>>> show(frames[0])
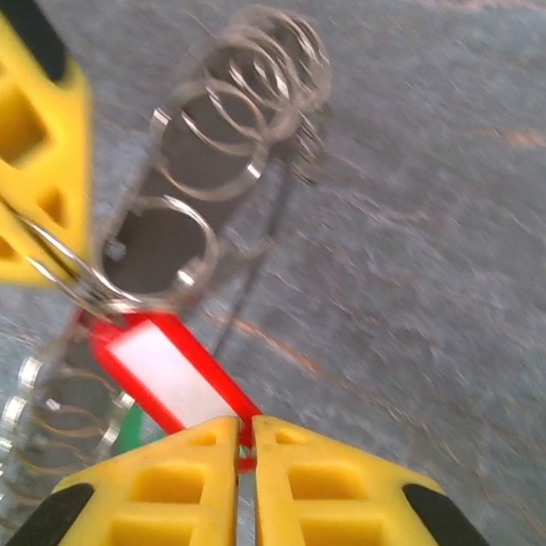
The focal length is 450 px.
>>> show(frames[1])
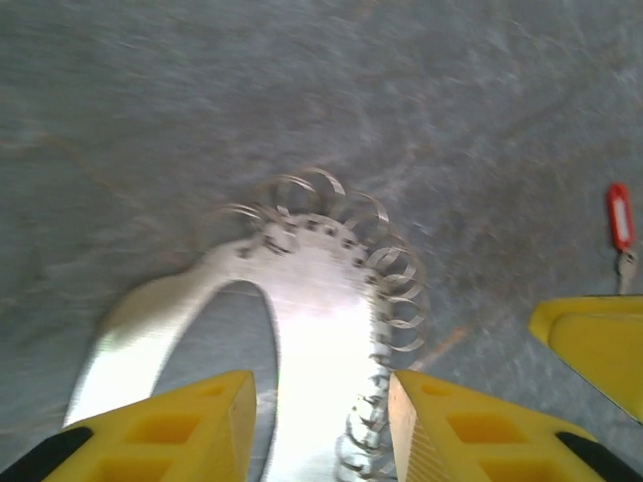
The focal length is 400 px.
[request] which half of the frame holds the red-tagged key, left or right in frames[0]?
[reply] Left
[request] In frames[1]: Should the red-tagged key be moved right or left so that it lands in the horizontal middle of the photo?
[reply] Left
